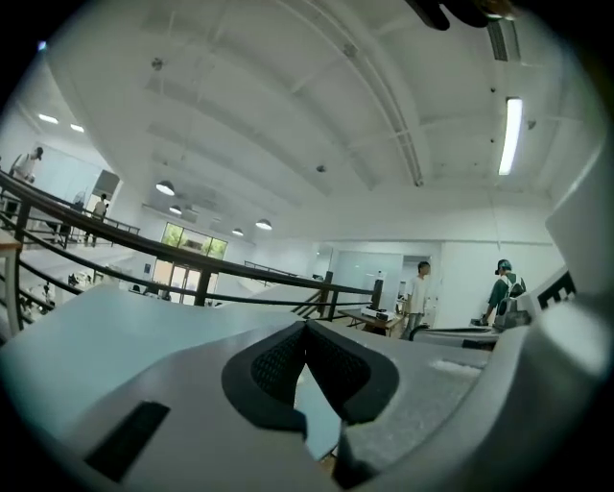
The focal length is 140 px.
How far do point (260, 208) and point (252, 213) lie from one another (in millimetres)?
555

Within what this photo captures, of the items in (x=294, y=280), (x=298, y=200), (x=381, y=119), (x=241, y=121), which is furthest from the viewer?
(x=298, y=200)

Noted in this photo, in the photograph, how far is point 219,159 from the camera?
11.349 ft

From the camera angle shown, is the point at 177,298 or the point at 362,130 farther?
the point at 177,298

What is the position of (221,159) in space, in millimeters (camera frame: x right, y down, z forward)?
(-2526, -2520, 3502)

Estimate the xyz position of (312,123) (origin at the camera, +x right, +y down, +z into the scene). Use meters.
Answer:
(0.081, -2.147, 2.090)

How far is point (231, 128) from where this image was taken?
7.810ft

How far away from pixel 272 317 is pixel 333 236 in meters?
3.397

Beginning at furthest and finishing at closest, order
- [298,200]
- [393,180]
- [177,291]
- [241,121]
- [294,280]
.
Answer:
[298,200] > [393,180] > [241,121] > [294,280] > [177,291]

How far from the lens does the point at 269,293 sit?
2.805 meters

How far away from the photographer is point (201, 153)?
3.124 m

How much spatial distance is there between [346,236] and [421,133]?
2.795 meters

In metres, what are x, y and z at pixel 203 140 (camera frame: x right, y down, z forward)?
(-2.700, -2.746, 2.795)

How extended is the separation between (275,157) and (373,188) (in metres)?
2.628

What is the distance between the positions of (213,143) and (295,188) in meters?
2.702

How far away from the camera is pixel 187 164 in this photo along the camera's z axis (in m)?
3.538

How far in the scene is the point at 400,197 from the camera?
3.007m

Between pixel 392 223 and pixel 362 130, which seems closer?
pixel 362 130

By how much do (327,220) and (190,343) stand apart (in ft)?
13.947

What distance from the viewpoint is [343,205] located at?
404.8 cm

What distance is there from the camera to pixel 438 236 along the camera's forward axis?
2302mm

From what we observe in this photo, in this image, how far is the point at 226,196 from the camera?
16.545 feet
